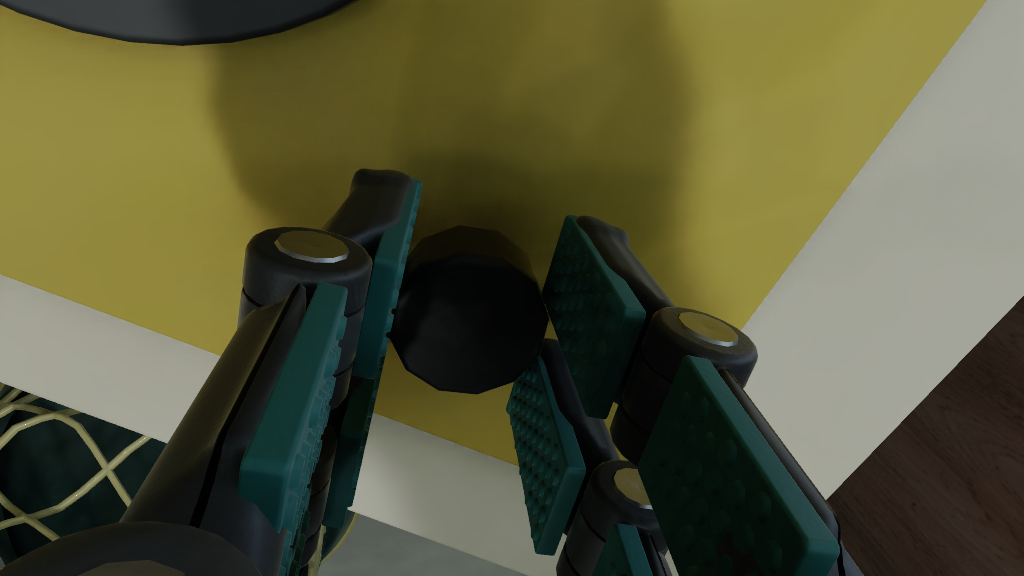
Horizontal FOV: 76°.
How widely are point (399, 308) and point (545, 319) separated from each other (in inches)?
1.16

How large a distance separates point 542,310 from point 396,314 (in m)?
0.029

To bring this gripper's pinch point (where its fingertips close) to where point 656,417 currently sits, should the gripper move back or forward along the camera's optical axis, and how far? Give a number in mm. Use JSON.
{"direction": "back", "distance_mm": 35}

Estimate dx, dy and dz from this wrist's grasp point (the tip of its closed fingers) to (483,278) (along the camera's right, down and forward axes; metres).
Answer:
(0.003, -0.012, 0.000)

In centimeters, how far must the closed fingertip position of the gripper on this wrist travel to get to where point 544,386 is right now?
1.7

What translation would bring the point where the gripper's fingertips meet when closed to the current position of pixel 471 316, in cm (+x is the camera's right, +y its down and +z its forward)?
(0.0, -0.5, 0.3)

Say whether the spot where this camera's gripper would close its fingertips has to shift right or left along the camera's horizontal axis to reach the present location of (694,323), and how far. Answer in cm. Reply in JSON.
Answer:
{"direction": "right", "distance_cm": 3.5}

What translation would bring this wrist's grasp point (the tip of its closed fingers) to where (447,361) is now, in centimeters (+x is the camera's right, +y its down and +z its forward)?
(-0.5, 0.5, 0.7)

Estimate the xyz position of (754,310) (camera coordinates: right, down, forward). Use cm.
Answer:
(6.5, 0.6, 17.5)

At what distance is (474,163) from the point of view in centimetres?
15.1

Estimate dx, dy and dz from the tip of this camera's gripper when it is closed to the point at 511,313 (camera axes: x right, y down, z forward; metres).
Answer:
(0.008, -0.005, 0.003)

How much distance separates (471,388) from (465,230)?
0.034 meters

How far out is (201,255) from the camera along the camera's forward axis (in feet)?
0.504

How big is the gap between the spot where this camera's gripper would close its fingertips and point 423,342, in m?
0.011

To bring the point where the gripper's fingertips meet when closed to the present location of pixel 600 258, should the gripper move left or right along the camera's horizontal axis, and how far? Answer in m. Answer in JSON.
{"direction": "right", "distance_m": 0.024}

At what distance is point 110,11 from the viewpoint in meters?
0.120

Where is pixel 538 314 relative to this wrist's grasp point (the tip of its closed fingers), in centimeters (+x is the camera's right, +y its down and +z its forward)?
(1.4, -0.5, 0.4)

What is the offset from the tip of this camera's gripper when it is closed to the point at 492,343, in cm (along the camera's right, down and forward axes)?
(0.4, 0.1, 0.6)

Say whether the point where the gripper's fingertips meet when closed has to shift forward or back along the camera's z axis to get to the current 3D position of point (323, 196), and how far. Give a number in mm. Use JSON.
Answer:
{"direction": "forward", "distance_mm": 22}

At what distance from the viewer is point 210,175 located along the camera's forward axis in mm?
146
